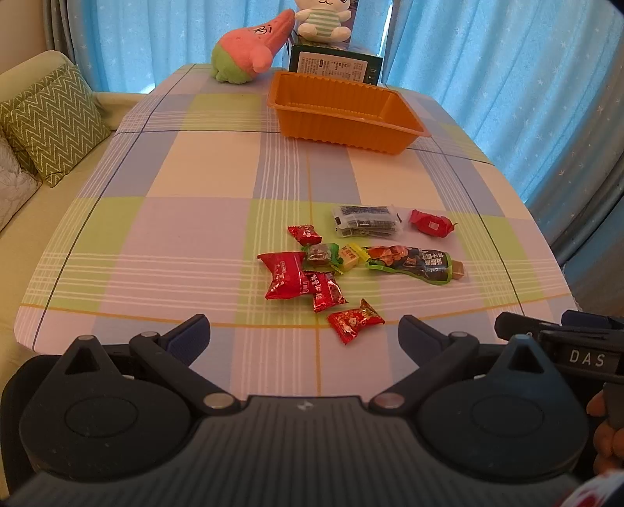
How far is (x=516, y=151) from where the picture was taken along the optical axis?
854 mm

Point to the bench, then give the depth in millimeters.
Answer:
[195,202], 350 millimeters

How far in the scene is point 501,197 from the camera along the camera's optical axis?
48.0 cm

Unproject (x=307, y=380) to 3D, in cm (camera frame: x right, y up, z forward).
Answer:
(0.1, -11.7, 23.7)

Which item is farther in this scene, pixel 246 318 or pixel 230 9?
pixel 230 9

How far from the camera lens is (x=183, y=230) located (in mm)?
319

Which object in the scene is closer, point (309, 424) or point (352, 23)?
point (309, 424)

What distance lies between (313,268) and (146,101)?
1.731ft

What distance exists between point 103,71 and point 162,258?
51.29 inches

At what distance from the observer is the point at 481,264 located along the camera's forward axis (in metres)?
0.357

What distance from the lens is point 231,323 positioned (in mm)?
260

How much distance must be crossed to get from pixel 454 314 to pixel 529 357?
10.08 inches

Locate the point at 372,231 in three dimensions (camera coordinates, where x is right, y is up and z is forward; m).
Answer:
(0.081, 0.018, 0.349)

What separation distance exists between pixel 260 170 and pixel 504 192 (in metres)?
0.484

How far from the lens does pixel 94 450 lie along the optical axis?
0.035 meters

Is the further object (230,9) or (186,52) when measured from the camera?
(186,52)

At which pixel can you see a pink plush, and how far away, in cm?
(249,52), 54.3 cm

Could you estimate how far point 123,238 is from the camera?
0.975 ft

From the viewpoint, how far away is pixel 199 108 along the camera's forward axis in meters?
0.506
